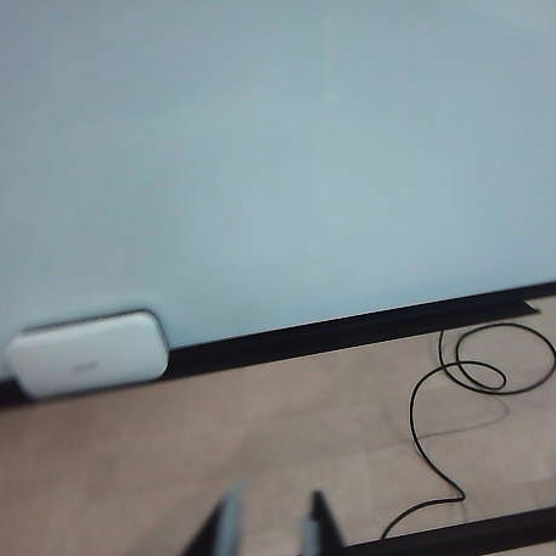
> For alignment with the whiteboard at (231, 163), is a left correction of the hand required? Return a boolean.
True
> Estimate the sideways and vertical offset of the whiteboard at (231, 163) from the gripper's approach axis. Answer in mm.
left 72; down 64
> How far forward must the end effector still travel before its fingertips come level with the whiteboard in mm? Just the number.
350
